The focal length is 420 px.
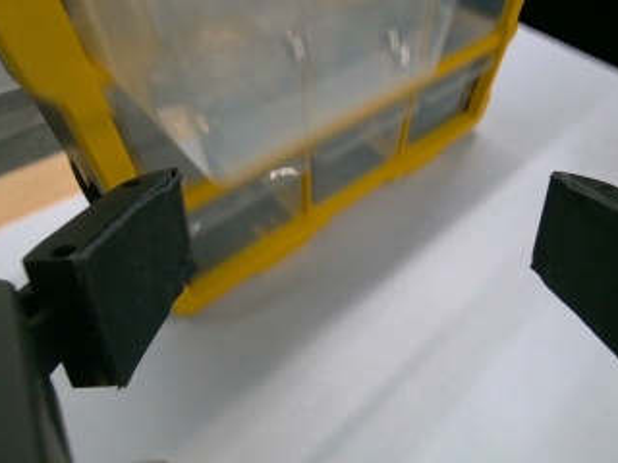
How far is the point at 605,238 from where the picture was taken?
2.93 inches

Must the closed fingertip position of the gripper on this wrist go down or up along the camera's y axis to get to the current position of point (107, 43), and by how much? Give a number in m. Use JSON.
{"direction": "up", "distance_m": 0.063}

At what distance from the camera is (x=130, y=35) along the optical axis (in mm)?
157

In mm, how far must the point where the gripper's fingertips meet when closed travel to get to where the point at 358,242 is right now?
284

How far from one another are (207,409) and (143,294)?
246mm

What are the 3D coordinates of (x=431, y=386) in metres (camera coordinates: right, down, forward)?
(0.092, 0.116, 0.306)

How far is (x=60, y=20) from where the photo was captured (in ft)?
0.514

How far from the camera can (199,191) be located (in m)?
0.268

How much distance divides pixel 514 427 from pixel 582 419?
5.2 centimetres

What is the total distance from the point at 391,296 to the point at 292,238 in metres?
0.098

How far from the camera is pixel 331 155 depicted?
328 millimetres

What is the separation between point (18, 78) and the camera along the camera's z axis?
0.164 m

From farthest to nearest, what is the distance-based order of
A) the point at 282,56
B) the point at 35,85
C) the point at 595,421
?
1. the point at 595,421
2. the point at 282,56
3. the point at 35,85

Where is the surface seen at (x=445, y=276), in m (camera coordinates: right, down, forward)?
(0.121, 0.040, 0.365)

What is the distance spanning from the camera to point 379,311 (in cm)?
34.5

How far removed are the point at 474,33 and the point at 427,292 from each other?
0.241m

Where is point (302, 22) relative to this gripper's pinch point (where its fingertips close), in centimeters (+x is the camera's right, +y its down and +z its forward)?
(-1.6, -10.0, 10.2)

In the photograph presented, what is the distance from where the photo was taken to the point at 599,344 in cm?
32.4

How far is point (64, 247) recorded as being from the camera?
6.9 cm

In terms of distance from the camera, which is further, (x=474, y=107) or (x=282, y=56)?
(x=474, y=107)

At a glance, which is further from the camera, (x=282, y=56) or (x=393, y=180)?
(x=393, y=180)

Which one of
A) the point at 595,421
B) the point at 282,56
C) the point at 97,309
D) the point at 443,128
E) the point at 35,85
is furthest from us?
the point at 443,128

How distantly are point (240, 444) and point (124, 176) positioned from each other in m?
0.189

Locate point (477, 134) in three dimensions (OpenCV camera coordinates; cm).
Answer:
(20.2, -11.7, 48.6)

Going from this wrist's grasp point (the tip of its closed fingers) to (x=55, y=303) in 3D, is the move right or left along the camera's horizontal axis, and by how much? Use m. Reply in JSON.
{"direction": "left", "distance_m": 0.053}

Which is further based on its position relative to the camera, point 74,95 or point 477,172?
point 477,172

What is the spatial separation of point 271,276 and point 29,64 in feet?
0.785
